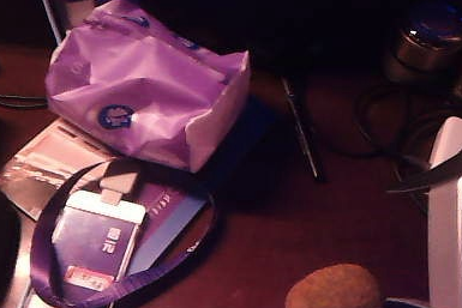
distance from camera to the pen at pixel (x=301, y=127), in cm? 49.7 centimetres
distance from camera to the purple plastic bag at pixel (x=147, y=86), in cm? 40.3 centimetres
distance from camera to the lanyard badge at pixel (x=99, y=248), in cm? 41.5 centimetres
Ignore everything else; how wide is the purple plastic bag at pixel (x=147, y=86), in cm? 10.3 centimetres
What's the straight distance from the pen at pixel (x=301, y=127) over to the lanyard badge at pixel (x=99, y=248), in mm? 206 millimetres
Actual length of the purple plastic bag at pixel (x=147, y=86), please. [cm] 14.7 centimetres
